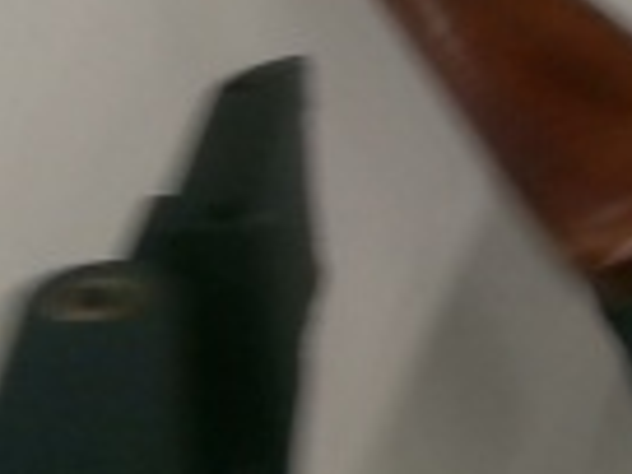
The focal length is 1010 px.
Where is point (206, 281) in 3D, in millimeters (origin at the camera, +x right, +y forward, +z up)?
(-9, 83, -3)

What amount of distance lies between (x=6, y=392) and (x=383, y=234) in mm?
78

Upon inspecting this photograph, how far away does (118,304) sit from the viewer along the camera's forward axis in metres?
0.078

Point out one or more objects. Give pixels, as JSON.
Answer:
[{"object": "spoon", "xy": [448, 11]}]

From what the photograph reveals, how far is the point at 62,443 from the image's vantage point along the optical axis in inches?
2.57

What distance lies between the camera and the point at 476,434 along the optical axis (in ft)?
0.429

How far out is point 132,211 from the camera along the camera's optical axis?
15.5 centimetres

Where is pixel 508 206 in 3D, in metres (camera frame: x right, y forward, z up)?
(0.027, 0.137, 0.004)

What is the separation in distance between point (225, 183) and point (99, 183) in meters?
0.074

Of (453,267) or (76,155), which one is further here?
(76,155)

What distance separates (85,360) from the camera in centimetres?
7.2

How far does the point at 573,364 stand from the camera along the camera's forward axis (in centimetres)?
12.9

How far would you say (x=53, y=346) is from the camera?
74 mm

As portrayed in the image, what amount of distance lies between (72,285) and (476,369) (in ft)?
0.222

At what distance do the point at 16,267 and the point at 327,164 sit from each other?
0.051 m

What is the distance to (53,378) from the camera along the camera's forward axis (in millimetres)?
71
